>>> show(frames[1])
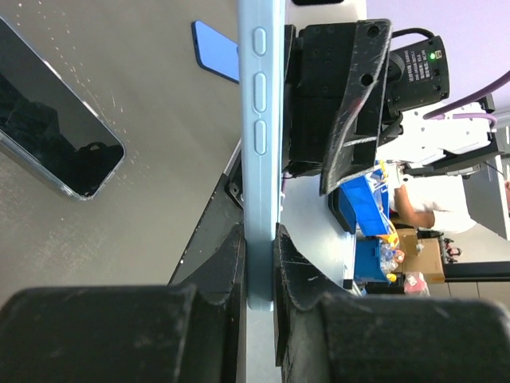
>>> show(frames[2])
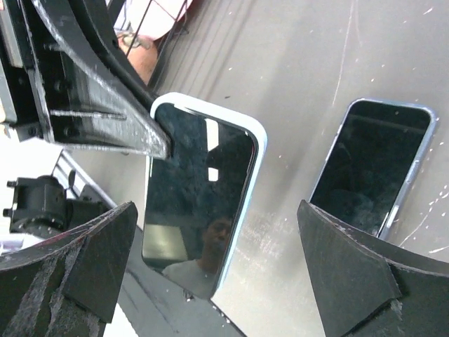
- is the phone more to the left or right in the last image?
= right
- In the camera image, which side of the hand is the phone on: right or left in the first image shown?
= left
